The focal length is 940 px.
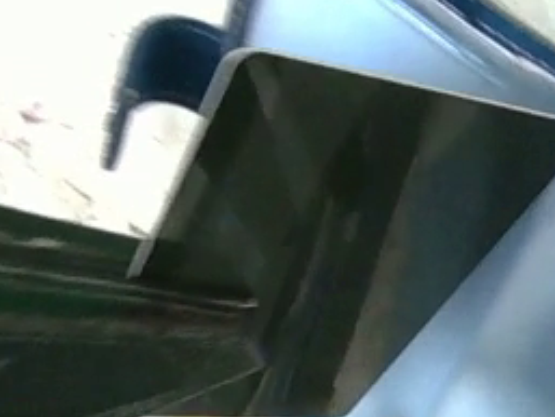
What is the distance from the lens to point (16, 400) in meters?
0.137

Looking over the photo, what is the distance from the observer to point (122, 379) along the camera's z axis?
14.0cm

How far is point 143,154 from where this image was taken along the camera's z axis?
25.7 cm

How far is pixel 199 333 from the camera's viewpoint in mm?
138

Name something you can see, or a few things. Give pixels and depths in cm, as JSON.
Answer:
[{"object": "thin dark glossy leaf", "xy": [359, 227], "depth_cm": 14.5}]

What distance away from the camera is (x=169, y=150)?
9.73 inches

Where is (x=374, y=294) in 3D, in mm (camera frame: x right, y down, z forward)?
(17, 15, 158)

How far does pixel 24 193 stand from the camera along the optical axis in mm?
316

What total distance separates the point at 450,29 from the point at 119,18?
0.115m

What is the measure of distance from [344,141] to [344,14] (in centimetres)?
5.1

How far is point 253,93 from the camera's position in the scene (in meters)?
0.121

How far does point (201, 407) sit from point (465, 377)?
5.0 cm

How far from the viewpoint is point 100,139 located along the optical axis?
272 mm

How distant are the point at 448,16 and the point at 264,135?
0.165 feet

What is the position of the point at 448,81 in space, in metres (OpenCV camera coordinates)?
(0.029, -0.021, 0.158)
